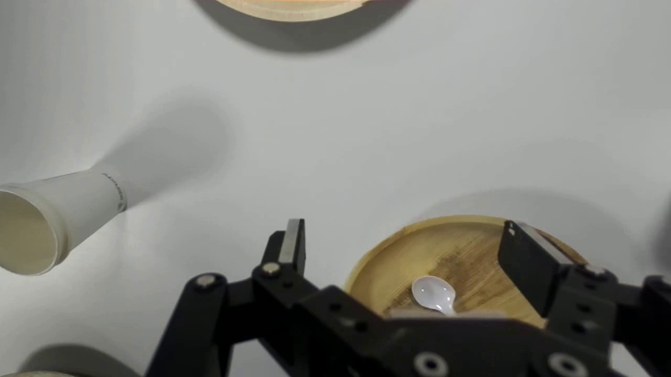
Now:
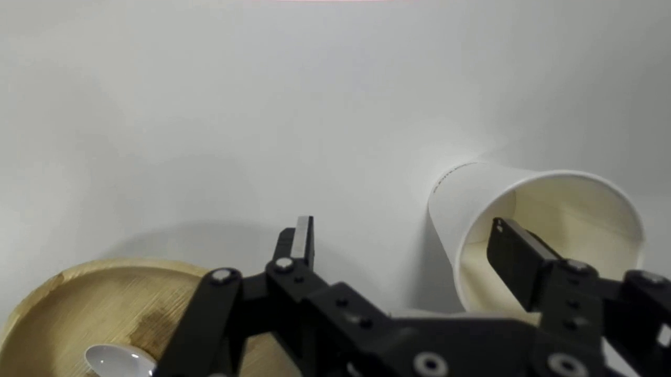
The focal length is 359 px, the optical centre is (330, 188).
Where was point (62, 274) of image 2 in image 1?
[404, 229]
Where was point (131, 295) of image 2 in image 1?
[436, 243]
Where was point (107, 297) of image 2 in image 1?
[418, 245]
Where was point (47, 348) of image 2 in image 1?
[371, 282]
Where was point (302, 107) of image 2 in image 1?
[587, 98]
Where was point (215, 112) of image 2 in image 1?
[517, 108]
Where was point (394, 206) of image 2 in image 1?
[652, 170]
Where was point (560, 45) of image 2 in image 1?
out of view
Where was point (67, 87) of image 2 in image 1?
[410, 97]
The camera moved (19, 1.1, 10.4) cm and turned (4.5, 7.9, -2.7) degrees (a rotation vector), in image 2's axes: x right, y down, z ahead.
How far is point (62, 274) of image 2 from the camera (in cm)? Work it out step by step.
Match in image 1: (404, 229)
Lens distortion: small
With the camera's turn undone = (404, 229) rotated by (-4.5, -7.9, 2.7) degrees = (351, 259)
Parallax in x = 351 − 62 = 289 px
Pixels from centre = 351 − 330 = 21 px
Depth = (focal length × move right − pixels from centre × move ahead) ÷ parallax = (359 × 19 − 21 × 10.4) ÷ 289 = (6821 − 218.4) ÷ 289 = 6602.6 ÷ 289 = 22.8 cm
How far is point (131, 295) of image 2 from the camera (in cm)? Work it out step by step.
Match in image 1: (436, 243)
Lens distortion: small
With the camera's turn undone = (436, 243) rotated by (-4.5, -7.9, 2.7) degrees = (382, 274)
Parallax in x = 382 − 131 = 251 px
Pixels from centre = 382 − 330 = 52 px
Depth = (focal length × move right − pixels from centre × move ahead) ÷ parallax = (359 × 19 − 52 × 10.4) ÷ 251 = (6821 − 540.8) ÷ 251 = 6280.2 ÷ 251 = 25.0 cm
